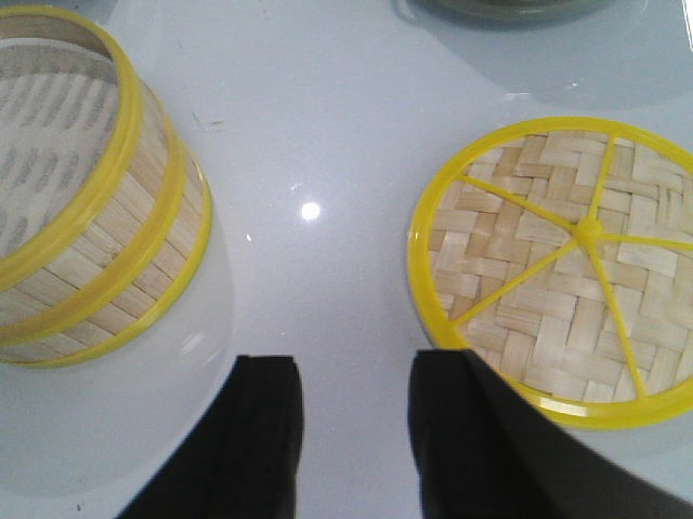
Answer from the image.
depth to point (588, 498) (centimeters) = 6.5
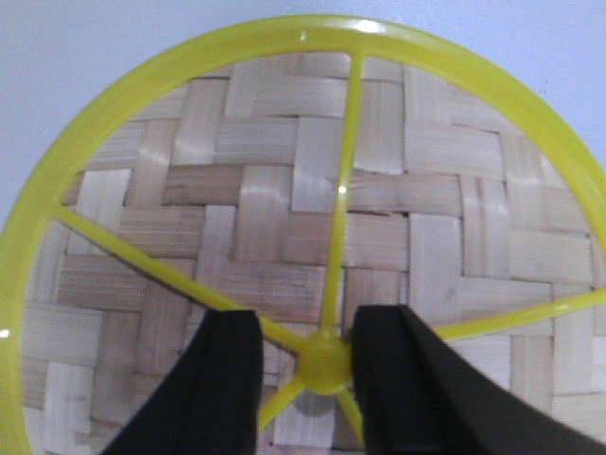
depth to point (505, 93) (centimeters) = 15.0
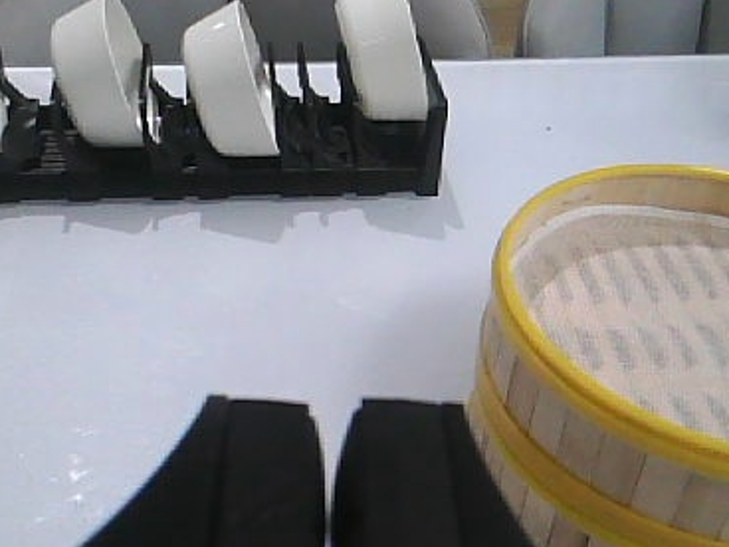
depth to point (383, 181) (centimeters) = 73.2
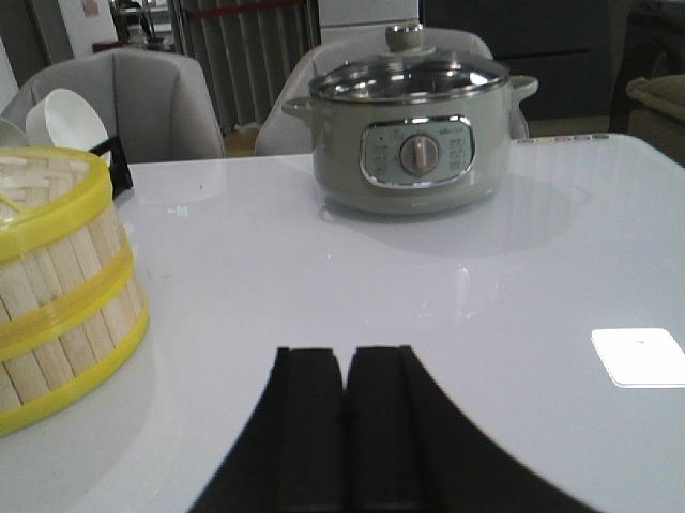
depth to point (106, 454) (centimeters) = 34.0
